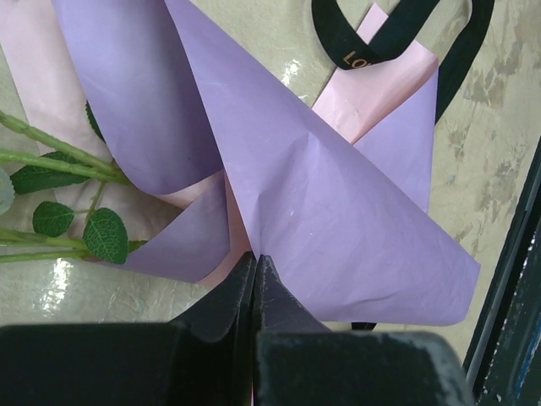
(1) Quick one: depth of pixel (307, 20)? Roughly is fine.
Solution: roughly 9 inches
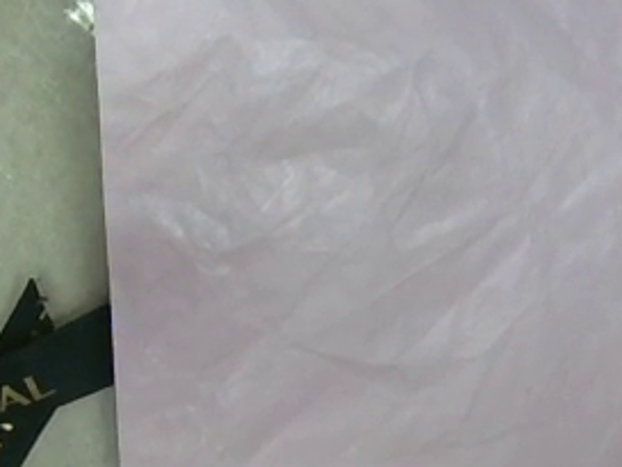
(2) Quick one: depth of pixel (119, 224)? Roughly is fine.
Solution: roughly 9 inches
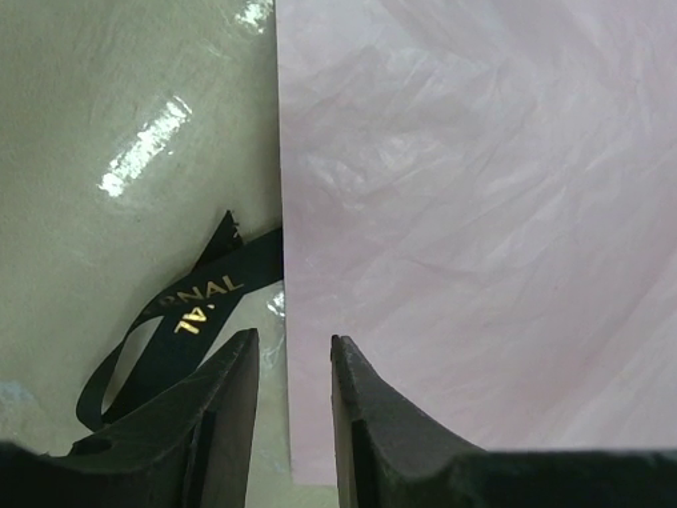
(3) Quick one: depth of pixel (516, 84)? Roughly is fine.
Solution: roughly 8 inches
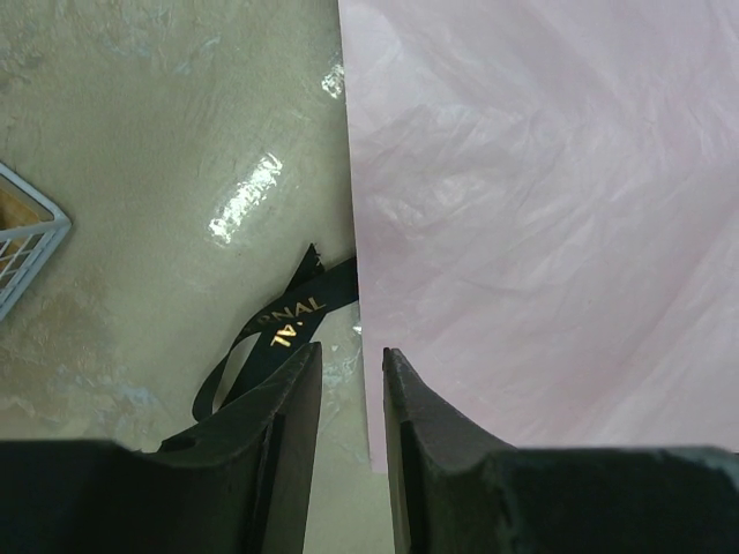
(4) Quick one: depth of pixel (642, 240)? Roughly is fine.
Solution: roughly 9 inches
